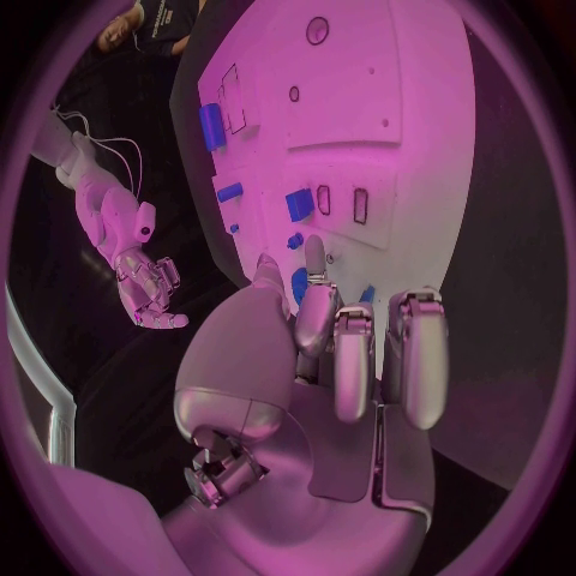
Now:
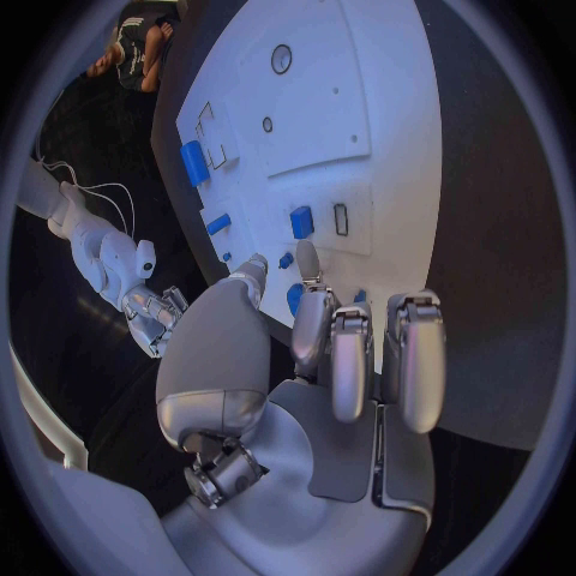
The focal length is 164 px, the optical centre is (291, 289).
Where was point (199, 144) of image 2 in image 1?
[219, 107]
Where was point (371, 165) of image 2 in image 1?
[400, 154]
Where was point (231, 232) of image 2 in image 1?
[242, 203]
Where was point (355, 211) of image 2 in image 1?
[377, 200]
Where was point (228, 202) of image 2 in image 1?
[243, 170]
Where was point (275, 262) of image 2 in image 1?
[284, 240]
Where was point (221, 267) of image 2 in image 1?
[227, 238]
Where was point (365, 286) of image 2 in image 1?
[376, 282]
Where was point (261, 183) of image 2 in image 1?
[279, 154]
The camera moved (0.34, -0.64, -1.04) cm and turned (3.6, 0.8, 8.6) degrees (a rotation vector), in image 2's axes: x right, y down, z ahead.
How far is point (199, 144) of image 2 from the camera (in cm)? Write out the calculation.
Match in image 1: (219, 107)
Lens distortion: too large to triangulate
Depth by eye ≈ 19.0 cm
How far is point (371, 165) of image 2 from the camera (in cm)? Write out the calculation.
Match in image 1: (400, 154)
Lens distortion: too large to triangulate
Depth by eye ≈ 10.5 cm
